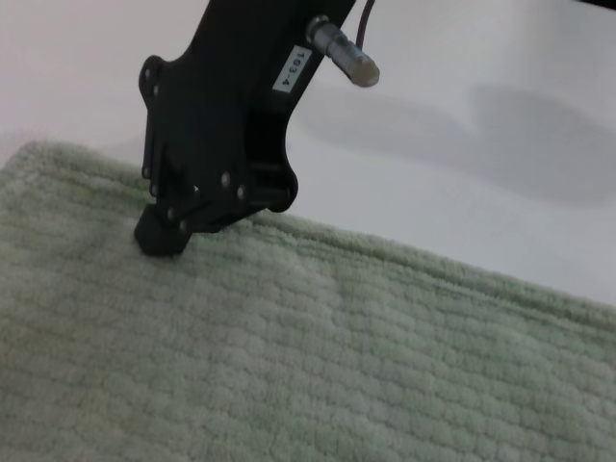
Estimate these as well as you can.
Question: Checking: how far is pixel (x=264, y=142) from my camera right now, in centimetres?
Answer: ~21.6 cm

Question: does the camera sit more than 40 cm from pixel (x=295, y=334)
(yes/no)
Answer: no

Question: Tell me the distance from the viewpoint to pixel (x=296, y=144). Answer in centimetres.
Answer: ~35.2 cm

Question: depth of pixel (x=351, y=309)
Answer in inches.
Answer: ~10.2 in

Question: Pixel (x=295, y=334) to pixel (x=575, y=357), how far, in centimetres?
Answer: ~12.1 cm

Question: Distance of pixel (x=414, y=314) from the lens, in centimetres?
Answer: ~26.2 cm

